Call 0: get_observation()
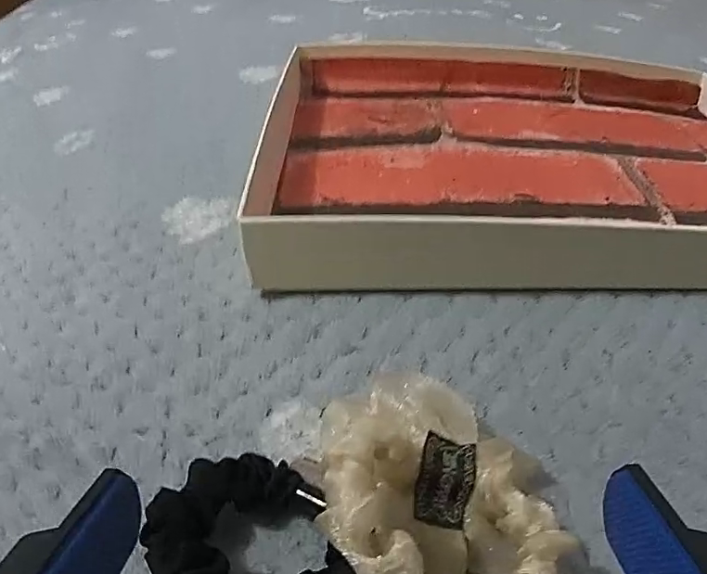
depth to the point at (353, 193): 11.3 in.
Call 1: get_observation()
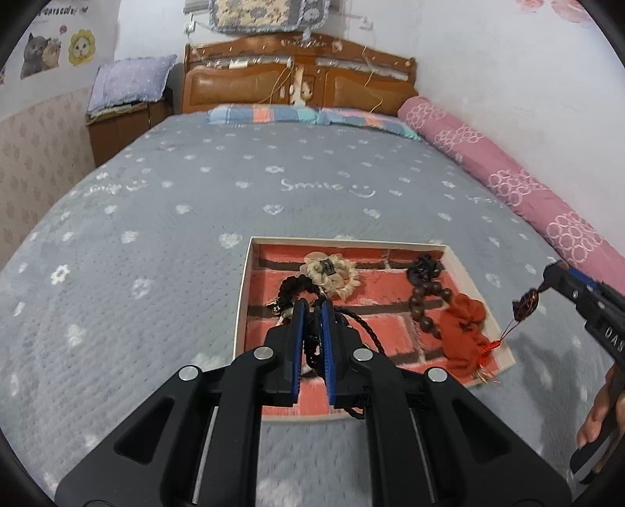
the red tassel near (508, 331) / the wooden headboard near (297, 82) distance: 69.1 in.
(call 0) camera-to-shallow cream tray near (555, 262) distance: 8.7 in.
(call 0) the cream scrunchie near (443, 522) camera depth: 5.5 in.
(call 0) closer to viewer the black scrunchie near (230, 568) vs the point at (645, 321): The black scrunchie near (230, 568).
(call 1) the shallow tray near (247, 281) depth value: 11.4 in.
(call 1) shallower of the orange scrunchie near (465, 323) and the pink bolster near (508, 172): The orange scrunchie.
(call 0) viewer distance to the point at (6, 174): 13.1 in.
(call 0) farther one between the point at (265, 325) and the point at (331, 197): The point at (331, 197).
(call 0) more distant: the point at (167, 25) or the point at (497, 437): The point at (167, 25).
